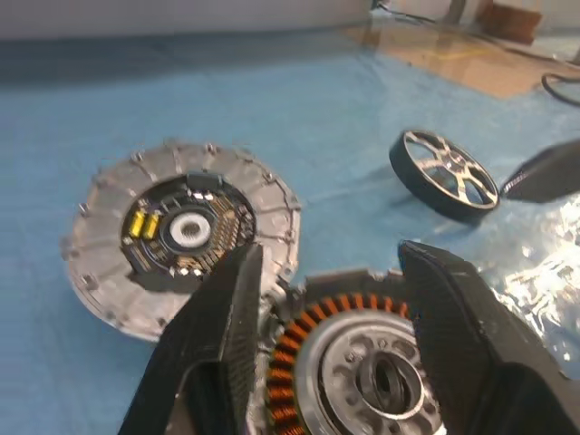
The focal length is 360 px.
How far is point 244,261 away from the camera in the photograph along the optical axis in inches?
3.60

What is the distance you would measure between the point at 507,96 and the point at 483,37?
0.483 metres

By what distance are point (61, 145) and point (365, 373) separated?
26.8 cm

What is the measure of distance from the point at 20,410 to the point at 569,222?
1.121 ft

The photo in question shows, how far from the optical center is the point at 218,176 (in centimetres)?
16.8

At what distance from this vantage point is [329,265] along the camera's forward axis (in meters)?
0.199

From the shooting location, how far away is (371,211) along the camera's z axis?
0.246m

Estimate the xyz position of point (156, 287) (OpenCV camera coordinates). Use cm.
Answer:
(-5.1, 2.6, 13.4)

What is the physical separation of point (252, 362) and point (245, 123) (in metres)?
0.278

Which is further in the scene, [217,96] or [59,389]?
[217,96]

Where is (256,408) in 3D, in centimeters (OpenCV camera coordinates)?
(-1.1, 6.0, 11.1)

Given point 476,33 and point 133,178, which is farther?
point 476,33

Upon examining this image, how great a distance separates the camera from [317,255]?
8.07 inches

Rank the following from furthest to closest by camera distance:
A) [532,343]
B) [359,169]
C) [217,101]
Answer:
1. [217,101]
2. [359,169]
3. [532,343]

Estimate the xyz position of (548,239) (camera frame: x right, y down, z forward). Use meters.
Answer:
(0.178, 0.014, 0.243)

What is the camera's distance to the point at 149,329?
0.123m

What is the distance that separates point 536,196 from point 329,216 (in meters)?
0.115

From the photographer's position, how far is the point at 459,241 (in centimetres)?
23.0

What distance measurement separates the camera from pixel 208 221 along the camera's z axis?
6.23 inches

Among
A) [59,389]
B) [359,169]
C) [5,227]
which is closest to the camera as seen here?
[59,389]

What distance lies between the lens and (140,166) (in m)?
0.160

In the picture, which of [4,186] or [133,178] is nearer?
[133,178]

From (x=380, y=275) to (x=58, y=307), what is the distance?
0.145 meters
